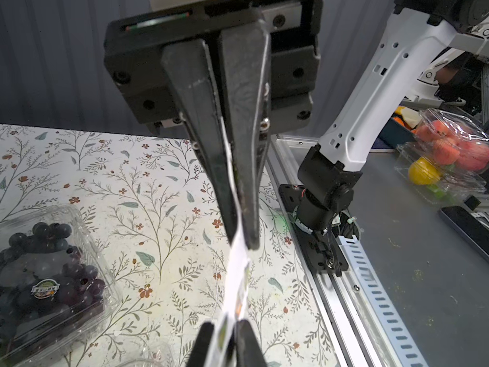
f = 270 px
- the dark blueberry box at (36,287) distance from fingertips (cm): 27.2
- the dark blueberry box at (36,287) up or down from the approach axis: down
